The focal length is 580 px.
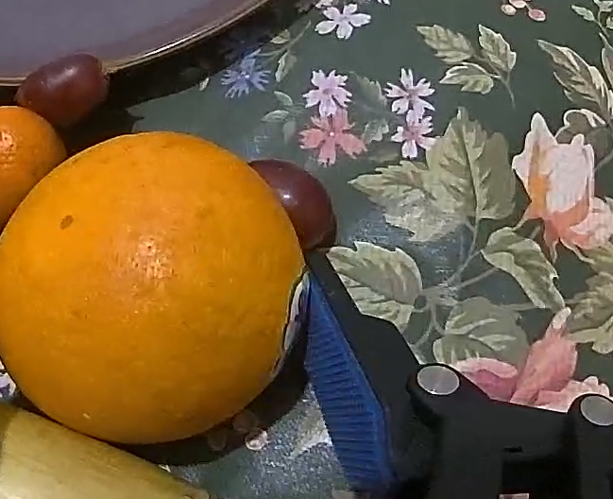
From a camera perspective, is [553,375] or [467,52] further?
[467,52]

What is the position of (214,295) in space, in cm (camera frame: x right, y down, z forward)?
(-1.4, 0.7, 9.1)

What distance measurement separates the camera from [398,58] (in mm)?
158

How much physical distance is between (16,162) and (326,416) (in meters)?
0.096

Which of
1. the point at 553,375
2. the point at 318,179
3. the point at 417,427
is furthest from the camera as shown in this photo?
the point at 318,179

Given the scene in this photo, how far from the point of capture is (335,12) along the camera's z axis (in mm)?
167

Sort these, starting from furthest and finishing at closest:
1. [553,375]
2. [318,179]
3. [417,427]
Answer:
1. [318,179]
2. [553,375]
3. [417,427]

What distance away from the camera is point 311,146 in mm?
149

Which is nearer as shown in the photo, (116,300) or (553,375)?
(116,300)

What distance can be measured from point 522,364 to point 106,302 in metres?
0.091

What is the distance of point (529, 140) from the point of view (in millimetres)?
147

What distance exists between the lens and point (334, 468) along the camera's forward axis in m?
0.116

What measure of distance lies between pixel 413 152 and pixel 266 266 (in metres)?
0.063

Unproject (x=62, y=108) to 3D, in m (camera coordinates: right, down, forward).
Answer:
(-0.063, -0.036, 0.139)

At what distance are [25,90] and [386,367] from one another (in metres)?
0.117

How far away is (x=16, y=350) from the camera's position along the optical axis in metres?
0.092

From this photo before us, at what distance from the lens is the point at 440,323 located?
0.419ft

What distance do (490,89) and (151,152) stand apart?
98mm

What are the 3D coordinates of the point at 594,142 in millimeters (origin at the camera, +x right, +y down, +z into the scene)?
(84, -25, 150)

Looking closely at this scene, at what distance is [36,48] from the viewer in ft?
0.575

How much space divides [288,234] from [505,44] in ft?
0.320

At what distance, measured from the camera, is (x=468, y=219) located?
13.7cm
